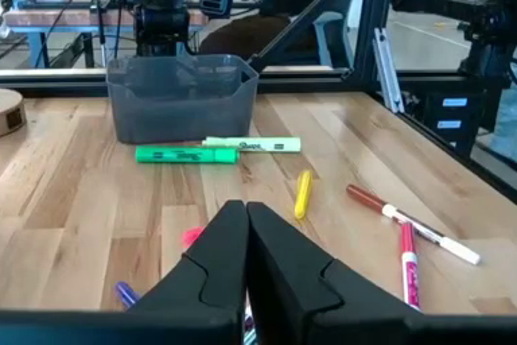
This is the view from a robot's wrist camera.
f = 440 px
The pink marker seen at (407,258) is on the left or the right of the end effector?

Right

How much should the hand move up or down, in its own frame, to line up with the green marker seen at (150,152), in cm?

Down: 12 cm

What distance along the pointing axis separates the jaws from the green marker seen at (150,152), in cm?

39 cm

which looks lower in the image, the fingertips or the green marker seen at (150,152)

The fingertips

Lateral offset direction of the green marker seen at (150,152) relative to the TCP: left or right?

Left

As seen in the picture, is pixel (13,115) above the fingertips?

Yes

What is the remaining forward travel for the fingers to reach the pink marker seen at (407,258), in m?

0.20 m

